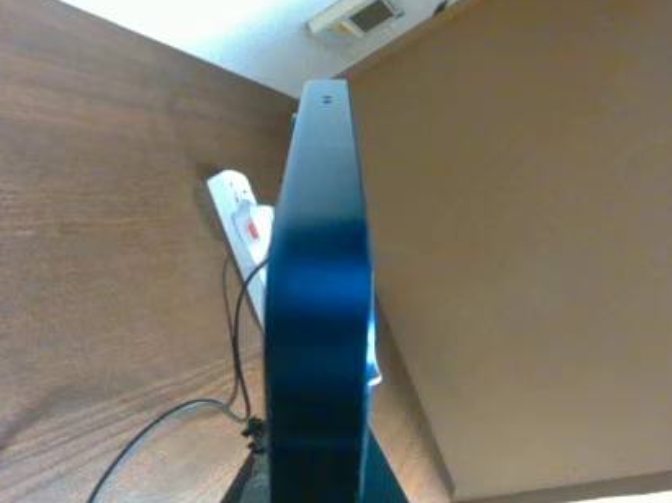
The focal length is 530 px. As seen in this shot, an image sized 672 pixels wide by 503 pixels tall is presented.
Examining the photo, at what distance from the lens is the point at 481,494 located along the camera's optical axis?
901 millimetres

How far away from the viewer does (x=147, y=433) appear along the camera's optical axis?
16.39 inches

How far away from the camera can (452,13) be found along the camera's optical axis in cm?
90.0

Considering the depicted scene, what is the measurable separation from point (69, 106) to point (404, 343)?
685 mm

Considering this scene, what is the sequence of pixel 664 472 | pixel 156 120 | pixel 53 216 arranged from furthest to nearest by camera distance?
pixel 664 472
pixel 156 120
pixel 53 216

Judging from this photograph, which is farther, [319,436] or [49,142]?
[49,142]

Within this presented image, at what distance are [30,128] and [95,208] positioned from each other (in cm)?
8.1

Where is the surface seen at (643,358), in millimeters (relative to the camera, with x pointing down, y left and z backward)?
(160, -459, -791)

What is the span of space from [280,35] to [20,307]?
55.6 centimetres

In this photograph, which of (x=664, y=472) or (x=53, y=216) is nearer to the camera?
(x=53, y=216)

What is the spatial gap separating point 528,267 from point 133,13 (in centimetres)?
66.9

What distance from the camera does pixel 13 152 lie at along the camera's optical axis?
0.409 m

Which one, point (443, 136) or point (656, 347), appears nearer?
point (656, 347)

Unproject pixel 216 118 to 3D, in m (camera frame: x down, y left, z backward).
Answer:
(-0.181, 0.163, -0.723)

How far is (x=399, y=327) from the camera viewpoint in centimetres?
97.7

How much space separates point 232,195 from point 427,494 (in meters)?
0.570

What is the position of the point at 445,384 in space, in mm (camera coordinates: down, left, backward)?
(236, -193, -938)

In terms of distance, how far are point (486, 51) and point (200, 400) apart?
71.7 centimetres

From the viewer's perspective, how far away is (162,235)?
0.527 metres

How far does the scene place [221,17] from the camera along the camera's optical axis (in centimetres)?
67.0

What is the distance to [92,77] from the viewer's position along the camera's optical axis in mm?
526

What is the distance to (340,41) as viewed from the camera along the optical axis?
84.1 centimetres

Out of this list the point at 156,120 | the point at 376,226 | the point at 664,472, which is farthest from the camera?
the point at 376,226
